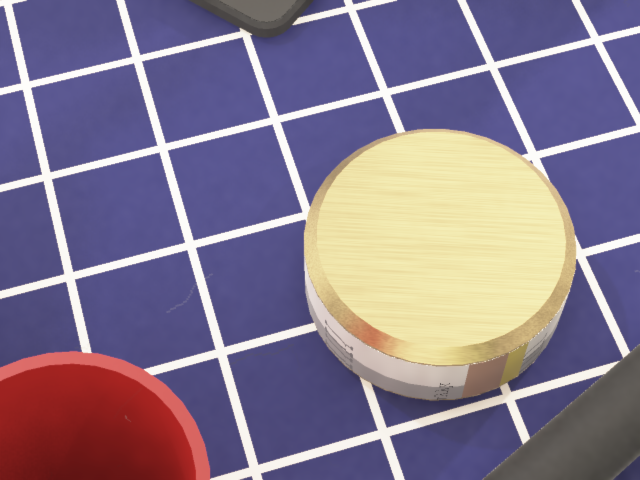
Seen from the camera, the spot at <436, 106> lies further off than the spot at <477, 293> by about 0.078 m.
The z-distance from the camera to the can at <437, 263> is 0.379 m.
A string stretched from the can at <437, 263> to the spot at <78, 337> would measure 0.121 m.
The distance from the camera to the spot at <403, 449> comes out to 0.386 m.
